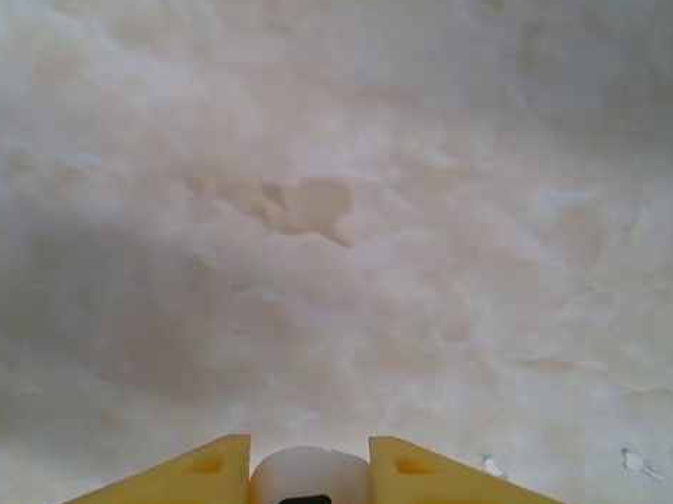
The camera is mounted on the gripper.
Using depth, how far is the point at <72, 416> from the point at <154, 475>? A rough figure will do. Spell it out.
Twenty-two centimetres.

depth from camera for the point at <401, 455>
A rough figure will do. Spell it out.
Eight centimetres.

Please report the distance between the lens and the point at <215, 392>. A rough figure will do. Spell it out.
Twenty-five centimetres.

Which one is farther, camera-wise: the point at <672, 239> or the point at <72, 416>?
The point at <72, 416>.

Depth of the point at <467, 238> from the viewer? A rough figure will do. Spell it out.
Twenty-three centimetres.

Is the distance from the camera to the point at <154, 475> greater than the distance to the point at <324, 193>? (yes/no)
No.

How far apart, point to point, are the point at <324, 193> and the point at <467, 238>? A rough figure will do. Spell it out.
Six centimetres.

